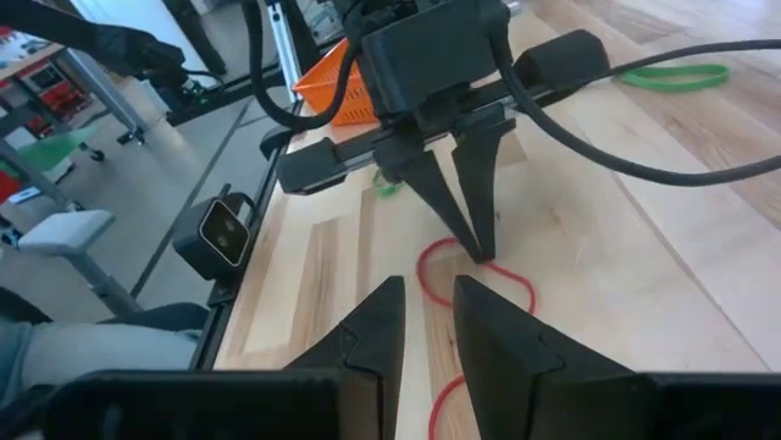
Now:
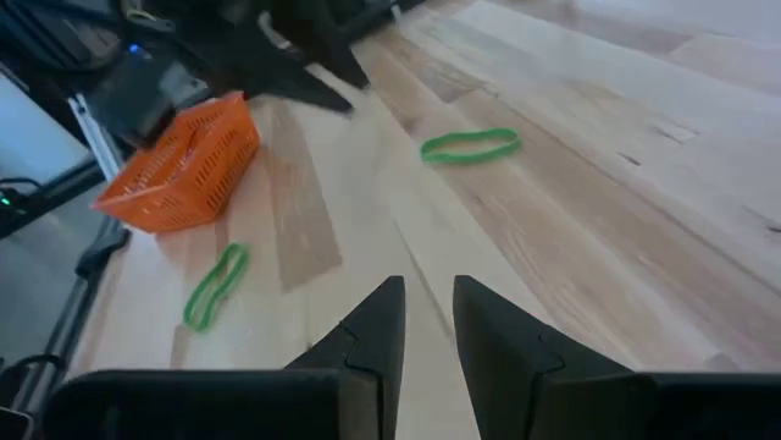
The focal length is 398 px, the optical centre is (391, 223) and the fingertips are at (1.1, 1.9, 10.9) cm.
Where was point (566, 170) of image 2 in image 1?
out of view
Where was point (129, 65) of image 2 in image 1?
out of view
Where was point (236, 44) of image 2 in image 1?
out of view
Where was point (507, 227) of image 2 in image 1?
[711, 147]
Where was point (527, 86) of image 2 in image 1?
[740, 31]
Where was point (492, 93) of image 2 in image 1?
[694, 37]
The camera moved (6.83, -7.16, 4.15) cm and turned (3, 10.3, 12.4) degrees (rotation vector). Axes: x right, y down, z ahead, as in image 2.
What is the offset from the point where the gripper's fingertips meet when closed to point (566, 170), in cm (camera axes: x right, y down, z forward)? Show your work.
Match in image 1: out of view, so can't triangulate
Depth by eye ≈ 24.1 cm
Right of the camera = (x − centre x) × depth / focal length = (566 − 391) × 24.1 / 398 = 10.6 cm
Down from the camera = (y − centre y) × depth / focal length = (170 − 223) × 24.1 / 398 = -3.2 cm
Offset = (right, down, depth) − fingertips = (10.6, -3.2, 24.1) − (1.1, 1.9, 10.9) = (9.5, -5.1, 13.2) cm
Between the fingers? no
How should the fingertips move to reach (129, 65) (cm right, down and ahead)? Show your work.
Match in image 1: out of view, so can't triangulate
Depth by eye ≈ 17.5 cm
Right of the camera ≈ -11.7 cm
Down from the camera ≈ -7.0 cm
Offset = (right, down, depth) − fingertips = (-11.7, -7.0, 17.5) − (1.1, 1.9, 10.9) = (-12.8, -8.9, 6.6) cm
Between the fingers? no
